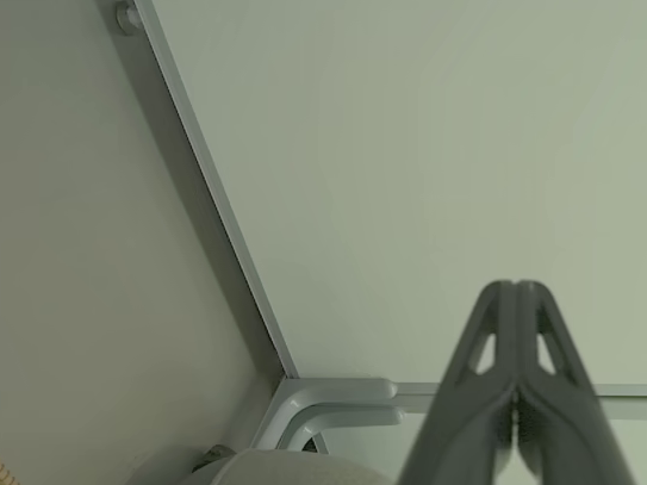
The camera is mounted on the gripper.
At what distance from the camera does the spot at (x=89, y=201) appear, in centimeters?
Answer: 79.9 centimeters
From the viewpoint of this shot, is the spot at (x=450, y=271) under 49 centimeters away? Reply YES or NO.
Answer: NO
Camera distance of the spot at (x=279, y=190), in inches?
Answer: 33.0 inches
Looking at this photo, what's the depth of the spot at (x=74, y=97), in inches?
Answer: 31.3 inches
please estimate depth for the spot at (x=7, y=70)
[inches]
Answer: 28.2 inches
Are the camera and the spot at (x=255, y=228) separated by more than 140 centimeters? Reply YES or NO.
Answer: NO
